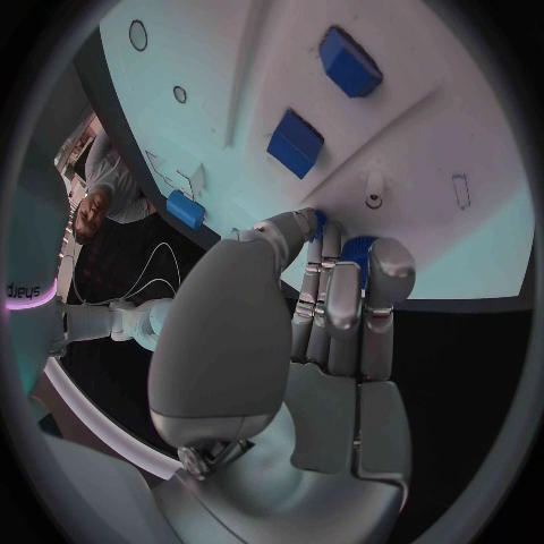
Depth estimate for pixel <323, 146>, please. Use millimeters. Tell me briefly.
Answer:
It's about 67 mm away.
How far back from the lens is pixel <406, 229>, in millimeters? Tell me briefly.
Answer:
82 mm or so.
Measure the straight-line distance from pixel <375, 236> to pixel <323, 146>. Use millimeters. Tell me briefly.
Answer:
About 73 mm, straight-line.
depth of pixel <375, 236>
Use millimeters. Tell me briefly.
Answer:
About 105 mm from the camera.
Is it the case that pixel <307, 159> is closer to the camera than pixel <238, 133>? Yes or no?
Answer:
Yes.
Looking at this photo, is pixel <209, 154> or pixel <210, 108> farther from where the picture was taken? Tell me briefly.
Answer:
Pixel <209, 154> is the farther one.
